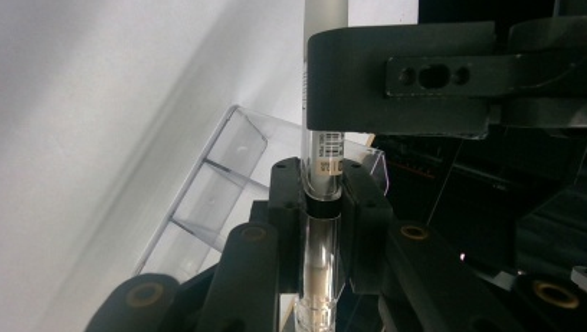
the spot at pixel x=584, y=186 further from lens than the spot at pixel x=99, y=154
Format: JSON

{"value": true}

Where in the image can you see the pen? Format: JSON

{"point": [322, 147]}

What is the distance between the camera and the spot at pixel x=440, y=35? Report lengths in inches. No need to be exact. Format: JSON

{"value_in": 3}

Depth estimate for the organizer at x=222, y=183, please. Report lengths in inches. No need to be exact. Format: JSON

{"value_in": 9}

